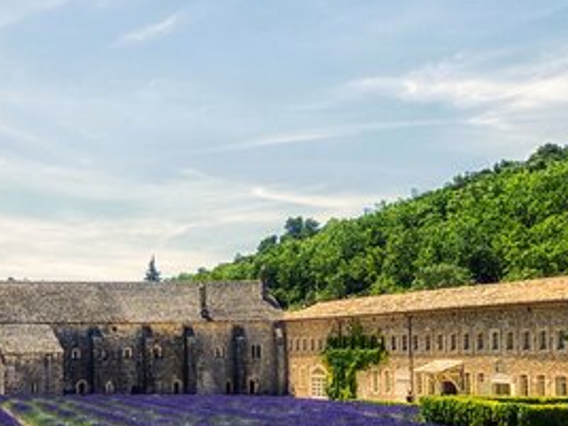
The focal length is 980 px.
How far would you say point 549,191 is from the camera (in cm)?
7791

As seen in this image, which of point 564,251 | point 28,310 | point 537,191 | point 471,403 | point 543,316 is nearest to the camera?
point 471,403

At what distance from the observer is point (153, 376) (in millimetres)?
54112

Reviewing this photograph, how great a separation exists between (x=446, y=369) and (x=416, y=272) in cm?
3836

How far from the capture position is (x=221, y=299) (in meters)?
57.8

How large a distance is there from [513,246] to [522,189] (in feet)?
33.0

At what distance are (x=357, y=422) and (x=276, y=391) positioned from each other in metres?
31.6

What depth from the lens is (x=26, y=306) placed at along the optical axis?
52.2 m

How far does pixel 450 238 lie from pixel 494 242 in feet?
12.7

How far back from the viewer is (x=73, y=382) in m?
51.9

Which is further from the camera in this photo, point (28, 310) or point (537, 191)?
point (537, 191)

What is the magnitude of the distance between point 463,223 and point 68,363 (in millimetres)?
38587

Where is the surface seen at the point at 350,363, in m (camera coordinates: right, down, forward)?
(3.20, 7.39, 49.16)

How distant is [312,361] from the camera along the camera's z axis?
54.0 m

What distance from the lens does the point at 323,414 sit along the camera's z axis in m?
30.2

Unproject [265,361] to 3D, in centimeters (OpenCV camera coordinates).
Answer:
(-108, 855, 5703)

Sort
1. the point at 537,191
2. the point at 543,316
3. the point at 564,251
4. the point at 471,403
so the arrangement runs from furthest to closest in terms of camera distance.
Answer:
the point at 537,191 > the point at 564,251 > the point at 543,316 > the point at 471,403

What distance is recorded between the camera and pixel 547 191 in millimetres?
78213

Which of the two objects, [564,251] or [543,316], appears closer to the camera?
[543,316]

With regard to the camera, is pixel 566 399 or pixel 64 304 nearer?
pixel 566 399

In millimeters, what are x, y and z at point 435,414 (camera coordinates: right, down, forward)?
(3993, 5391, 27120)

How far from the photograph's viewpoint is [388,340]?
4650 cm

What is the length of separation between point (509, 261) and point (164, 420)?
48339 mm
